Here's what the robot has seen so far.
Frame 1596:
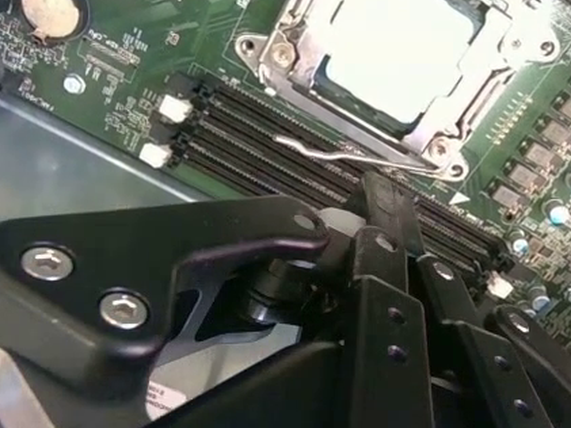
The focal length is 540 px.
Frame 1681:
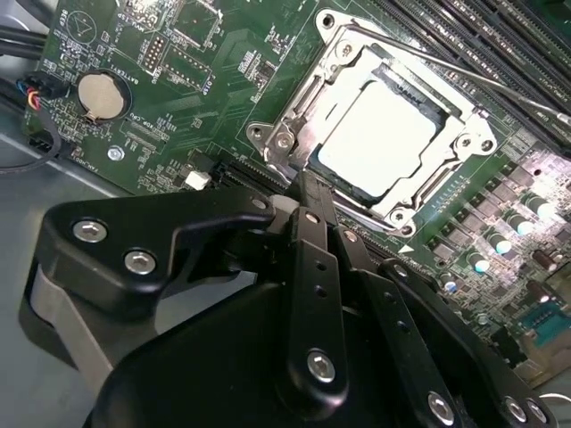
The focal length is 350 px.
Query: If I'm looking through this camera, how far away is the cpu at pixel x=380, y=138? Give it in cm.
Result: 16.0
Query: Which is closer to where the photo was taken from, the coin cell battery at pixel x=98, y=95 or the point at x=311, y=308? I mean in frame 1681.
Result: point at x=311, y=308
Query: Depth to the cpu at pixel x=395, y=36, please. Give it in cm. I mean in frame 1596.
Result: 18.9
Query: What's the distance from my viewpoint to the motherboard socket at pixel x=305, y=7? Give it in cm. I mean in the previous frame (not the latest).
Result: 19.1
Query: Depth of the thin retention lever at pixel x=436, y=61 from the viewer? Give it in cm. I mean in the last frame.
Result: 15.1
